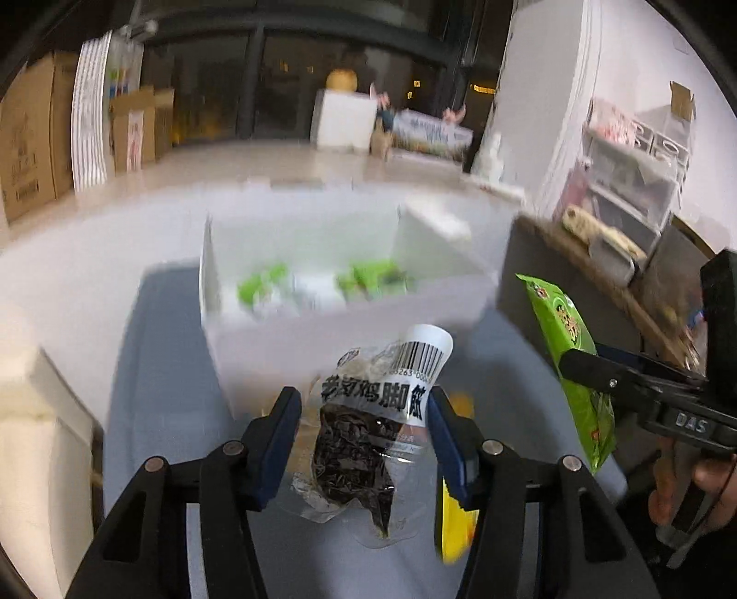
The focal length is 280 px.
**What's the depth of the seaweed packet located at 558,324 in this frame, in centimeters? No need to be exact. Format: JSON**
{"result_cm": 15}

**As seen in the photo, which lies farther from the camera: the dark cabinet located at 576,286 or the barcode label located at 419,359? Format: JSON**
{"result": "dark cabinet"}

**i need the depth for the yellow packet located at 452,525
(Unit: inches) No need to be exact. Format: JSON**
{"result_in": 7}

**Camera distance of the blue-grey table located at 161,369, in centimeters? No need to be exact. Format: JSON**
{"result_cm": 25}

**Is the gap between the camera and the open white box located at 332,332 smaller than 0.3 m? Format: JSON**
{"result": true}

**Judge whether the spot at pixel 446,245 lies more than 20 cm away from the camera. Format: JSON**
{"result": true}

